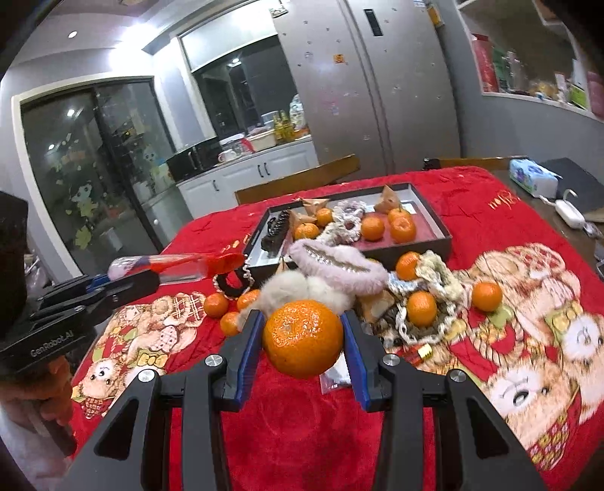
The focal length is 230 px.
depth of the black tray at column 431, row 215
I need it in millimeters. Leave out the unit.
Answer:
329
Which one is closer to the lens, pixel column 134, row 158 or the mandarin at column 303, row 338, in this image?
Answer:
mandarin at column 303, row 338
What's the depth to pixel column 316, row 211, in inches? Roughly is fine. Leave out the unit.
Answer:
17
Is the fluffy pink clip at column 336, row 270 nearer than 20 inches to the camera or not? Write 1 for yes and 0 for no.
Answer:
1
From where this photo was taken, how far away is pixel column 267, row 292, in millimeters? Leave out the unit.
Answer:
232
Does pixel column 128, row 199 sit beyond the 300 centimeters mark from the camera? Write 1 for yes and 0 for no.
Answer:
0
